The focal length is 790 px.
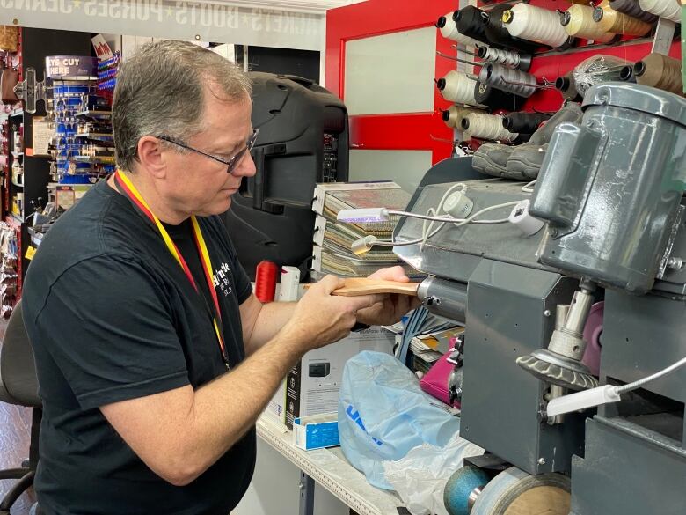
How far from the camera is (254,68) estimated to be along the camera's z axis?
11.4 ft

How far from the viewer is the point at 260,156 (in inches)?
107

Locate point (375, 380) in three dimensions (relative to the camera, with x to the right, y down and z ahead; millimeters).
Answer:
(86, 330, 2111)

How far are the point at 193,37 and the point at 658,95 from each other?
239cm

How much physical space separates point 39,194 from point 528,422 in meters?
6.16

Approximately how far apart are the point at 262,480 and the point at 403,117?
55.5 inches

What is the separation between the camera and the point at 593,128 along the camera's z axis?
96 centimetres

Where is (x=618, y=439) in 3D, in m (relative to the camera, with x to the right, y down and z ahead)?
(0.36, 0.24, 1.02)

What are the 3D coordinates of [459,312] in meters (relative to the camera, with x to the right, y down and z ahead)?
(0.20, 0.10, 1.38)

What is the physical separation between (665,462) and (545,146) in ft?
2.39

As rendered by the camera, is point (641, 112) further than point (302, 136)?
No

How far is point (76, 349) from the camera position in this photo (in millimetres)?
1313

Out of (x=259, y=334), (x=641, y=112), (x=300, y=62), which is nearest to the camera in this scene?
(x=641, y=112)

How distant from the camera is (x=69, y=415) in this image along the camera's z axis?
142cm

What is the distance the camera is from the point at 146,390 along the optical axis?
128 centimetres

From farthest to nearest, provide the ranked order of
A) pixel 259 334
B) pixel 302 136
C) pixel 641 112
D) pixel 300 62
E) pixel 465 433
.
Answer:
pixel 300 62
pixel 302 136
pixel 259 334
pixel 465 433
pixel 641 112

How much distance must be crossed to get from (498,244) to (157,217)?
65cm

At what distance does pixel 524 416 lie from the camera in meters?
1.17

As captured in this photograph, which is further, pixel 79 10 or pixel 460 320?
pixel 79 10

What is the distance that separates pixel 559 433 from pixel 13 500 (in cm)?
303

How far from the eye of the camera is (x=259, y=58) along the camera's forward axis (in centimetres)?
348

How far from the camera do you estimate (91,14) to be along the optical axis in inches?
114
